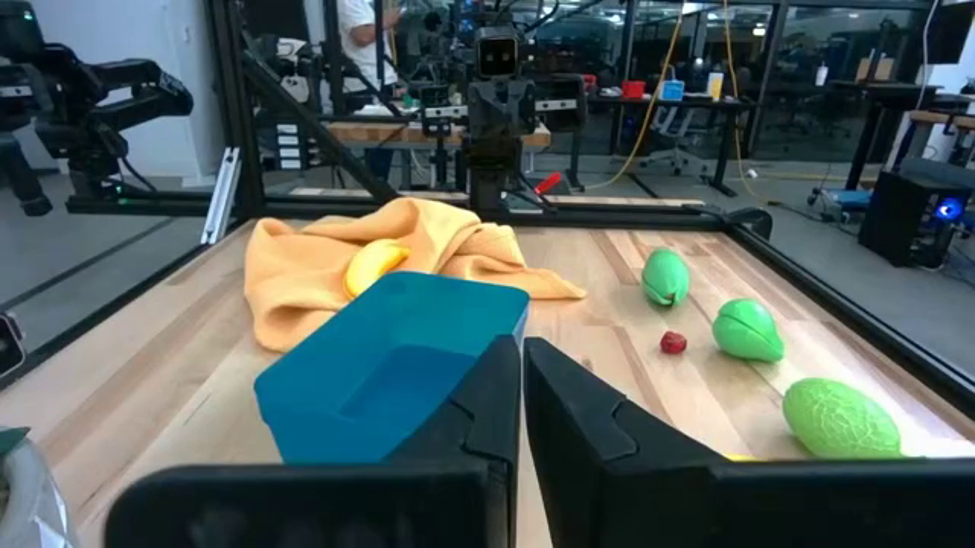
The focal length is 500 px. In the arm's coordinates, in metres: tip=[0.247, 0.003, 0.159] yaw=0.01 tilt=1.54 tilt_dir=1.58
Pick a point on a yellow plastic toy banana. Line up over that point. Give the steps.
Yellow plastic toy banana: pixel (384, 253)
Spot straight below the gripper: below the image
Offset right in the image ≈ -0.113 m
Offset up in the image ≈ 0.402 m
Image right, in the arm's axes = (cos(yaw), sin(yaw)) = (cos(0.01), sin(0.01)) = (1.000, 0.010)
Image up, in the arm's axes = (-sin(yaw), cos(yaw)) = (-0.010, 1.000)
Move = offset right × image right + offset up × image up = -0.113 × (1.000, 0.010) + 0.402 × (-0.010, 1.000) = (-0.117, 0.401) m
Goal = tip + move = (0.247, 0.003) + (-0.117, 0.401) = (0.130, 0.404) m
Distance to move = √((-0.117)² + 0.401²) = 0.418 m
Lined up before moving (within 0.02 m)? 0.418 ≥ 0.02, so no
